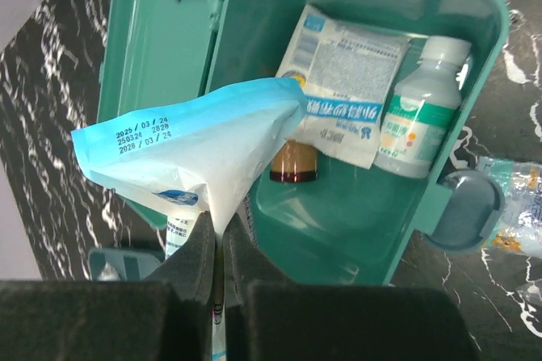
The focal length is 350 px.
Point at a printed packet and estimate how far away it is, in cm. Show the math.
Pixel: (338, 68)
Opposite edges: (315, 147), (355, 25)
Apparent size = √((355 − 315)² + (147 − 25)²) = 128 px
Real size ≈ 10.2 cm
Distance from the camera = focal length × real size ÷ apparent size = 350 × 10.2 ÷ 128 = 27.9 cm
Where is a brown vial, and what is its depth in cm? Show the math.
Pixel: (292, 163)
Opposite edges: (293, 140), (293, 182)
Apparent size = 182 − 140 = 42 px
Real size ≈ 3.7 cm
Distance from the camera = focal length × real size ÷ apparent size = 350 × 3.7 ÷ 42 = 30.8 cm
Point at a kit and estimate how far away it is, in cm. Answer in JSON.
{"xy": [367, 213], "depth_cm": 32.1}
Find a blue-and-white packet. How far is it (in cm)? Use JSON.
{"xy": [205, 153], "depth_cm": 12.9}
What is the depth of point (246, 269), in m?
0.087
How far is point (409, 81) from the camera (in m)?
0.251
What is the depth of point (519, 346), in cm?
27.6
